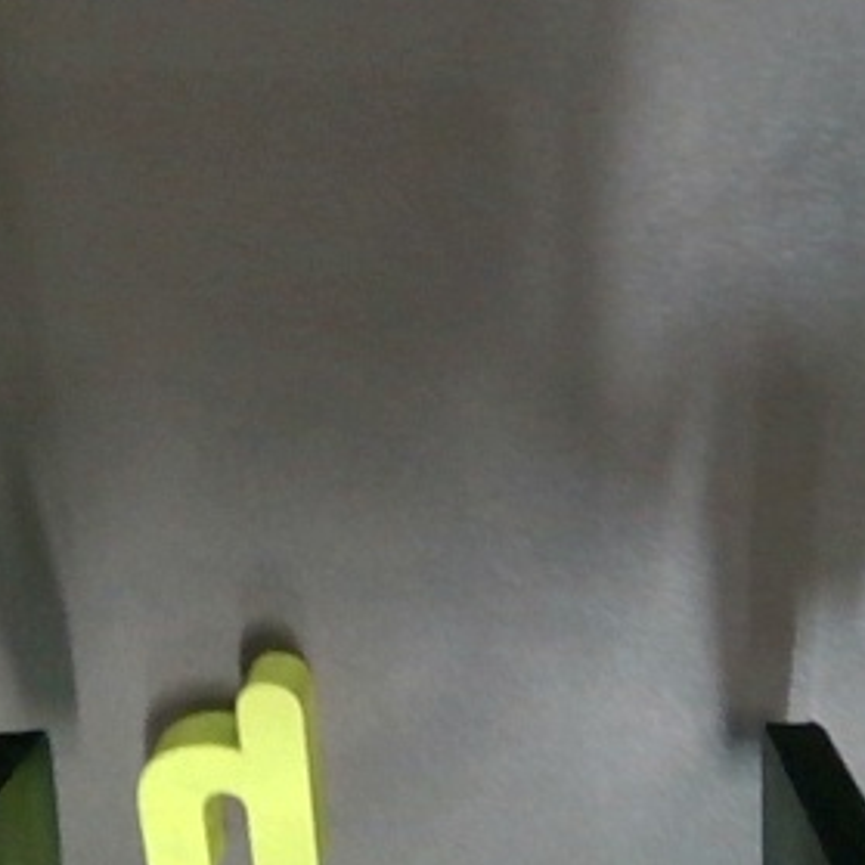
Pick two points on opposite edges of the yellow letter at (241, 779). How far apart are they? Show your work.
Physical span ≈ 2.3 cm
Opposite edges: (140, 785), (316, 776)
Span in the image = √((316 - 140)² + (785 - 776)²) = 176 px
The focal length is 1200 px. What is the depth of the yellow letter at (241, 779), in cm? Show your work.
Depth = focal length · physical span / span in the image = 1200 · 2.3 / 176 = 15.7 cm
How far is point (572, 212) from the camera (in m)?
0.138
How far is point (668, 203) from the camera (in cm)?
13.7
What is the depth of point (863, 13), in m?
0.130
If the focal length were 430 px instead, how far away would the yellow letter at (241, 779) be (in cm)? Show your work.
Depth = focal length · physical span / span in the image = 430 · 2.3 / 176 = 5.6 cm
